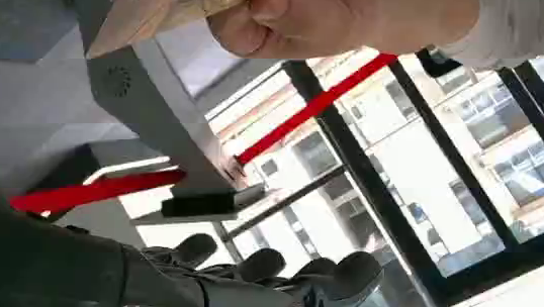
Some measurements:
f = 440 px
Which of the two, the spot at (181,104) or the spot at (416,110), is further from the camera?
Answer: the spot at (416,110)
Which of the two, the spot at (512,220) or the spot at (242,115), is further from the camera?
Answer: the spot at (242,115)
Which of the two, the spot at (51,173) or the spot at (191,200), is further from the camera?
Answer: the spot at (51,173)
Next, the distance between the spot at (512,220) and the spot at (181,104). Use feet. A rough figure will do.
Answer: 10 ft
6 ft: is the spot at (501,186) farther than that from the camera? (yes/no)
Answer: yes
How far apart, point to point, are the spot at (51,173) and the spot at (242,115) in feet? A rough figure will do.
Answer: 6 ft
